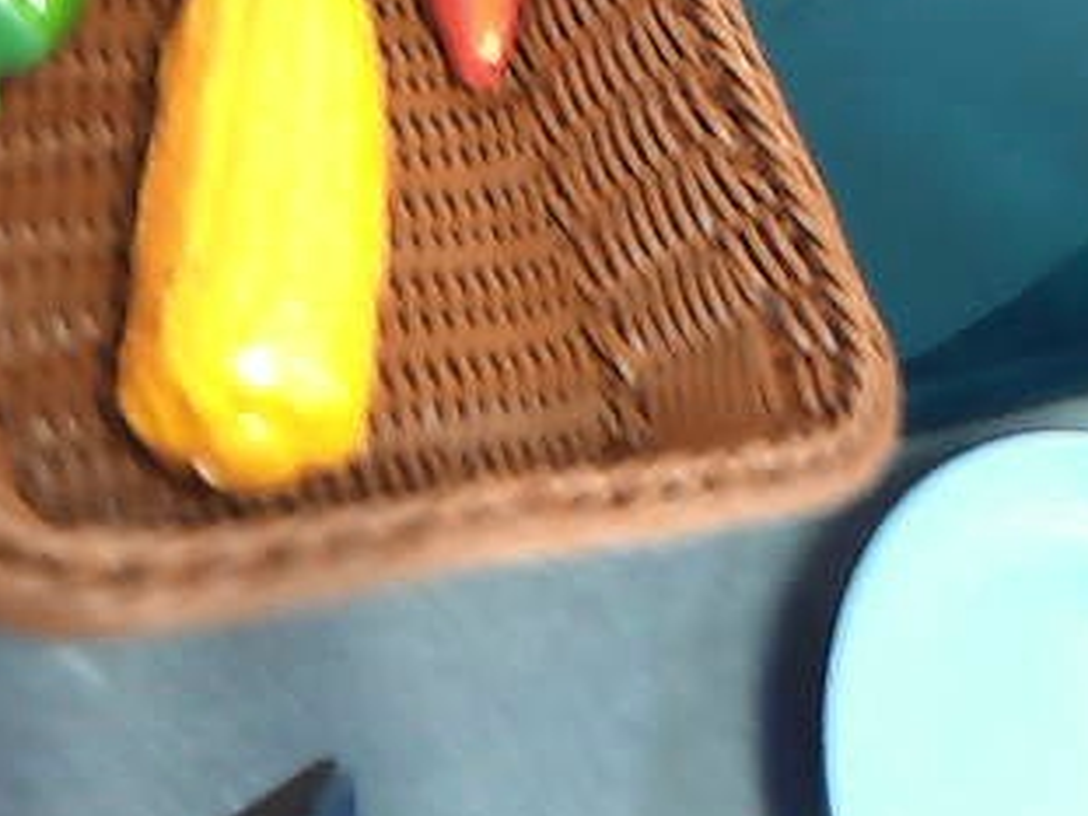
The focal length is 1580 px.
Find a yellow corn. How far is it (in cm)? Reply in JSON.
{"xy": [246, 351], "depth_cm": 28.5}
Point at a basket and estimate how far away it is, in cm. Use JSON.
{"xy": [638, 344], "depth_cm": 37.3}
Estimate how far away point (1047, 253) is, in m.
0.480
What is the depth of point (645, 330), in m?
0.372
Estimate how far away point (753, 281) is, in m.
0.357
